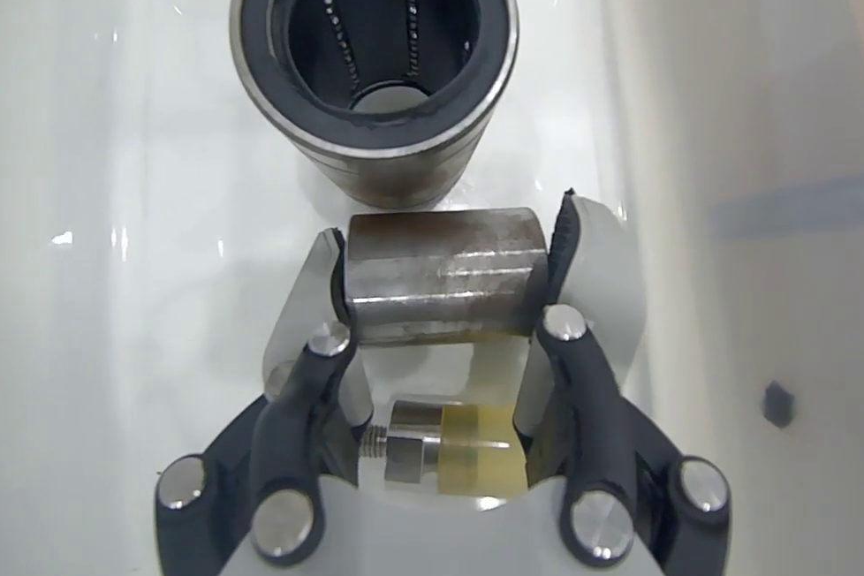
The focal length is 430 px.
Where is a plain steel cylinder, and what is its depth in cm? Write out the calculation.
Position in the image: (452, 276)
Endpoints: (344, 281), (546, 273)
Span in pixels = sqrt((546 - 344)^2 + (281 - 273)^2) = 202 px
True span: about 4.9 cm
Distance from the camera = focal length * true span / span in pixels = 430 * 4.9 / 202 = 10.4 cm
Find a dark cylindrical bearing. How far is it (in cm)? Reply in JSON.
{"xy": [374, 17], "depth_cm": 9.8}
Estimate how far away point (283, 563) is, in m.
0.05
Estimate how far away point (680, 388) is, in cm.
14.1
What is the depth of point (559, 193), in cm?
14.5
